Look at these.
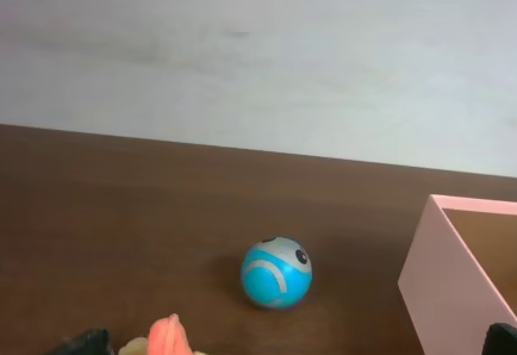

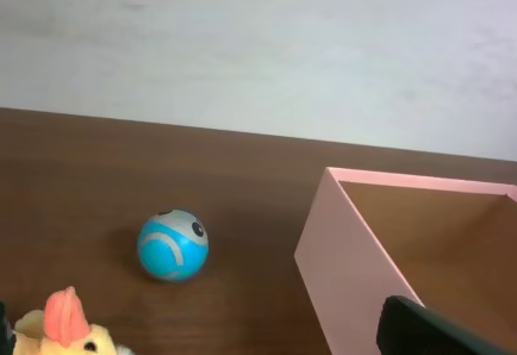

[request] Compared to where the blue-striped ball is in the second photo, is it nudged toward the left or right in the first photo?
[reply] Right
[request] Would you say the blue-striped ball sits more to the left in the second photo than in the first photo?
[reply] Yes
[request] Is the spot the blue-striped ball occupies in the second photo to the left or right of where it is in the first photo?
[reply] Left
